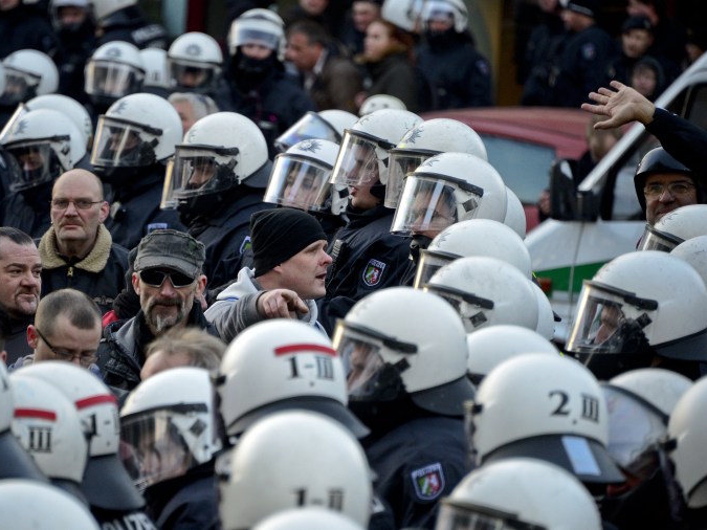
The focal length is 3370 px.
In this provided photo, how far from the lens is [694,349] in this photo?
43.9ft

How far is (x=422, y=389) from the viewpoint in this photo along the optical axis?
11072 mm

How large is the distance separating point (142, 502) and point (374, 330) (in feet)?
4.21

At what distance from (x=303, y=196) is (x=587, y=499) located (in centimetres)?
952

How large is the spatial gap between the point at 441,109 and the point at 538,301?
45.9 feet

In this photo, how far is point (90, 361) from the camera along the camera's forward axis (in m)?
13.5

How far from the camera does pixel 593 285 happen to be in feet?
44.4

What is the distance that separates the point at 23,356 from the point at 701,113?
712 cm

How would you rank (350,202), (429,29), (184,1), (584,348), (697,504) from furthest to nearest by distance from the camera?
1. (184,1)
2. (429,29)
3. (350,202)
4. (584,348)
5. (697,504)

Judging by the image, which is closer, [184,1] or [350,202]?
[350,202]

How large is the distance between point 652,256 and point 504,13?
2217cm

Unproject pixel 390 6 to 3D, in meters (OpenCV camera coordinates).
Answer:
(0.31, -2.19, 28.64)

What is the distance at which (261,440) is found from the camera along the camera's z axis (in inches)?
327

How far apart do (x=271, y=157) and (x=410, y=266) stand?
366 inches

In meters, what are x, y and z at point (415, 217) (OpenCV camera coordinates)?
(0.28, -0.22, 15.50)

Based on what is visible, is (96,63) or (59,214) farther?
(96,63)

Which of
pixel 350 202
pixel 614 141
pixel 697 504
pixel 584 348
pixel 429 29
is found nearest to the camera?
pixel 697 504

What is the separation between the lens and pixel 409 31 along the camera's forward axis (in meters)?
28.0

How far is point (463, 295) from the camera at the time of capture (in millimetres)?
12752

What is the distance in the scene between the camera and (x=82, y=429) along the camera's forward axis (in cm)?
985

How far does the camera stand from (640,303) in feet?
43.8

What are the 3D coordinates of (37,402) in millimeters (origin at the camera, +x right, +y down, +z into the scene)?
(-912, 397, 9722)
